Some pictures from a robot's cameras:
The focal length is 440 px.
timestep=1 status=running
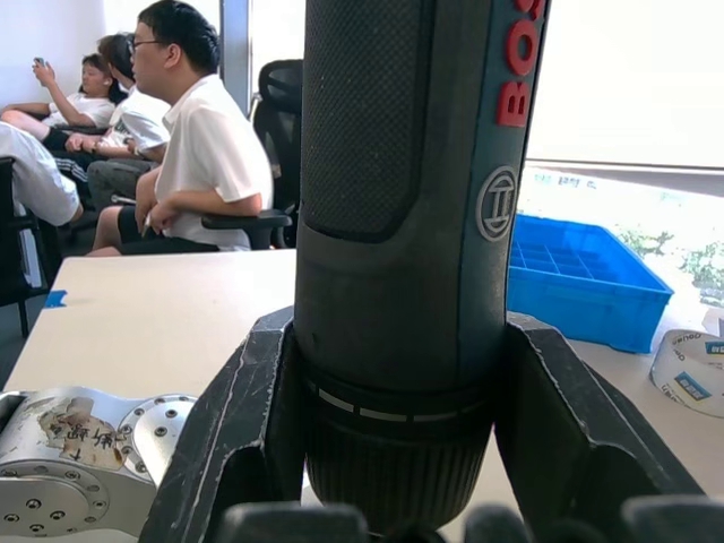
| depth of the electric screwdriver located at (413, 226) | 61 millimeters |
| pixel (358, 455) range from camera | 74 millimeters |
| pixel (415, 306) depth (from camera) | 65 millimeters |
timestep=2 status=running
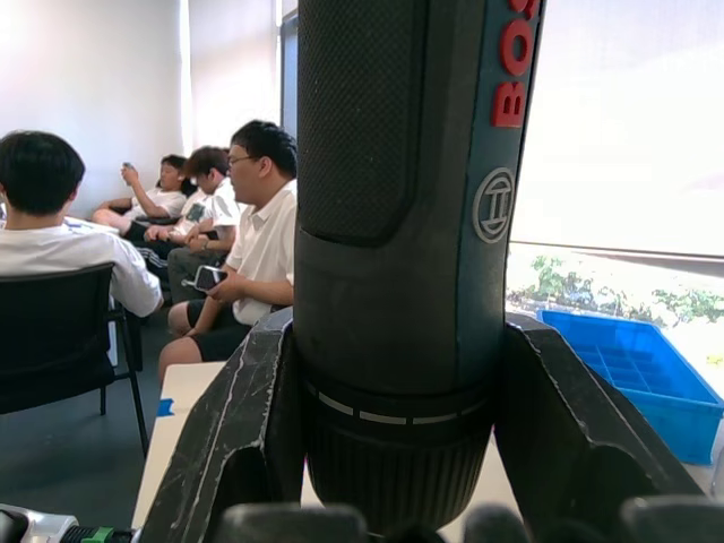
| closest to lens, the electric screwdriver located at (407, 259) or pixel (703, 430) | the electric screwdriver located at (407, 259) |
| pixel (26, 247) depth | 1056 millimeters |
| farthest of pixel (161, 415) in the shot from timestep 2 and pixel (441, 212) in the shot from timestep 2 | pixel (161, 415) in the shot from timestep 2 |
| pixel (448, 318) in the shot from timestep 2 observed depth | 68 millimeters |
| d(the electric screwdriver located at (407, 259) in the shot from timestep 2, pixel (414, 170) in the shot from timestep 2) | 13 millimeters |
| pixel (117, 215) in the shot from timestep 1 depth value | 1452 millimeters |
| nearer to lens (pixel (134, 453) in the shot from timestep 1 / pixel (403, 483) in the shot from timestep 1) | pixel (403, 483) in the shot from timestep 1 |
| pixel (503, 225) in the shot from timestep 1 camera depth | 66 millimeters |
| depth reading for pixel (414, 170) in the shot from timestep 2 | 61 millimeters |
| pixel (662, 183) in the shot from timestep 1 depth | 825 millimeters |
